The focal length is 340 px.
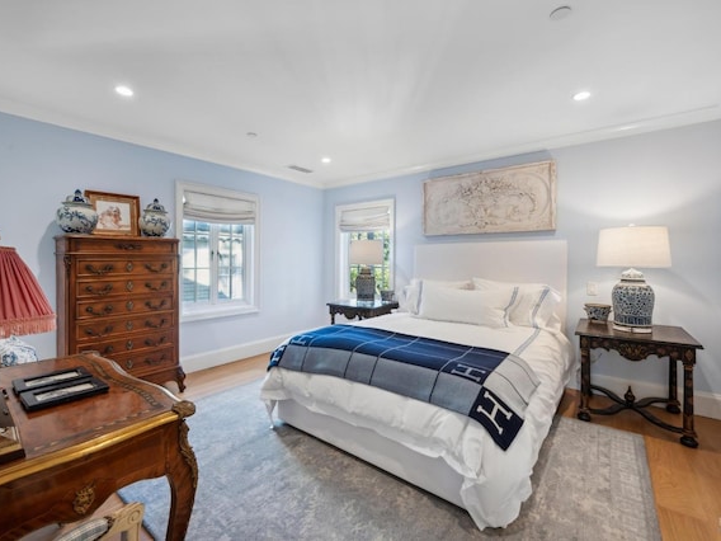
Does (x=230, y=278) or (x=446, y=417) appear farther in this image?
(x=230, y=278)

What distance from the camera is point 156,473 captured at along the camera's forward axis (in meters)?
1.14

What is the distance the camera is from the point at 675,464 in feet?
6.92

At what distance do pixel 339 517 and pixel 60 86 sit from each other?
3.26 metres

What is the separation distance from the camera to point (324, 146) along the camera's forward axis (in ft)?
11.6

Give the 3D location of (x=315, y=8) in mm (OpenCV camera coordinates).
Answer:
(-216, -1253, 1631)

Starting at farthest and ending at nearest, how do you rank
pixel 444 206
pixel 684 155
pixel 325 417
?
1. pixel 444 206
2. pixel 684 155
3. pixel 325 417

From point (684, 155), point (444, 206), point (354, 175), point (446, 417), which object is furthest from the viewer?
point (354, 175)

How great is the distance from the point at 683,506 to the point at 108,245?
4.07 m

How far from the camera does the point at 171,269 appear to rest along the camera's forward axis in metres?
3.16

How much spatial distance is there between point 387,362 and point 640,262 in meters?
2.07

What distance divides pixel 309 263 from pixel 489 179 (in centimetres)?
272

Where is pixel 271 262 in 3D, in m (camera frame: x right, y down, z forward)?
(-1.20, -0.11, 4.56)

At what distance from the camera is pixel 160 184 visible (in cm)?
347

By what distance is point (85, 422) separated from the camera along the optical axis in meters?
1.08

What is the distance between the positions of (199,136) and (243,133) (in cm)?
46

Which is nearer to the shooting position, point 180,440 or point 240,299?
point 180,440

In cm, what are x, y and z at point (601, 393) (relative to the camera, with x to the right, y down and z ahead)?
(219, 111, 314)

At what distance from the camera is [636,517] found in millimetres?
1663

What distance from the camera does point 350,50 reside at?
194 centimetres

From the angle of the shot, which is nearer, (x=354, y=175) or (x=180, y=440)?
(x=180, y=440)

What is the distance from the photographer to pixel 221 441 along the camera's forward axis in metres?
2.33

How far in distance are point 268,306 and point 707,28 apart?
14.6ft
